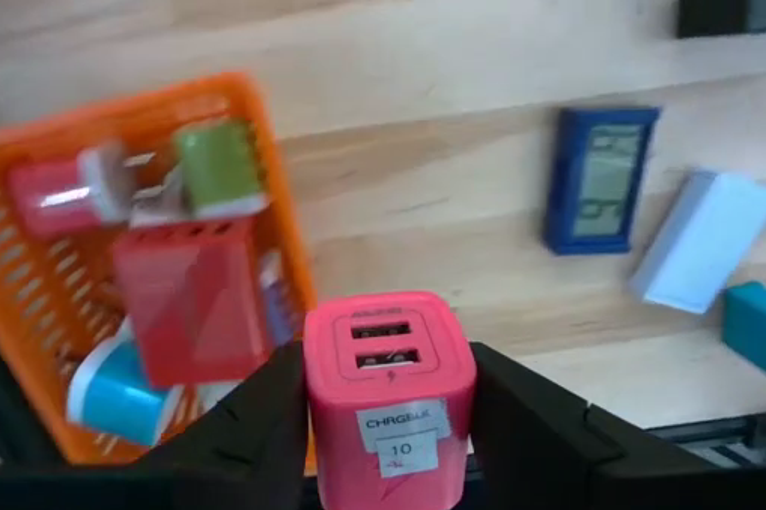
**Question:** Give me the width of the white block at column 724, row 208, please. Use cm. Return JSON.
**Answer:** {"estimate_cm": 3.8}

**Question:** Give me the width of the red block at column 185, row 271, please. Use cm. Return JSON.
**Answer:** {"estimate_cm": 4.3}

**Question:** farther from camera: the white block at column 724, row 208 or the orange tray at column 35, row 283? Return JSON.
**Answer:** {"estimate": "white block"}

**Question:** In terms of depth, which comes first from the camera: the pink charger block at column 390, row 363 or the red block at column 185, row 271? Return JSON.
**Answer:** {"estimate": "pink charger block"}

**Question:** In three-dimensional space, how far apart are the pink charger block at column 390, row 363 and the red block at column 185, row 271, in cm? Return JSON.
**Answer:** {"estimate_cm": 8.9}

